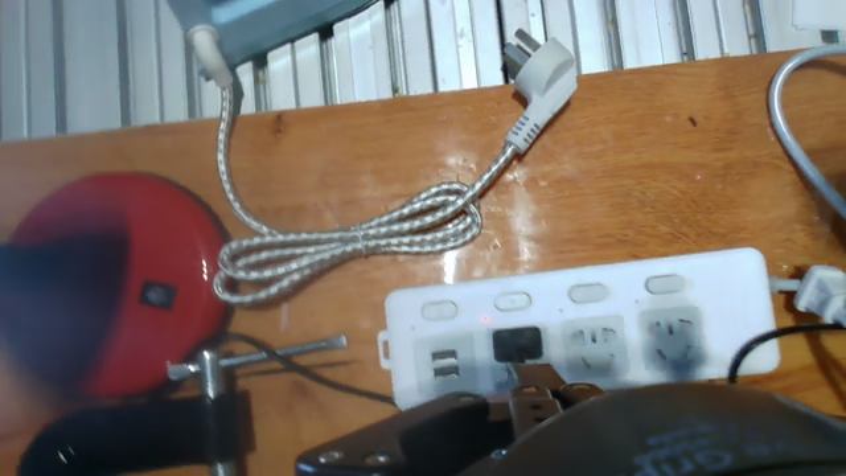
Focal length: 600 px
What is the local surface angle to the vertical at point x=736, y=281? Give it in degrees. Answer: roughly 87°
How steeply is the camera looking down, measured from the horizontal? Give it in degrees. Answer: roughly 82°
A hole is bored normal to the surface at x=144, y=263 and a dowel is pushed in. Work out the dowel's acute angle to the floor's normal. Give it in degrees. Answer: roughly 1°
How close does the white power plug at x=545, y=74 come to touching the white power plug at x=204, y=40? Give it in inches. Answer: roughly 6.4 inches
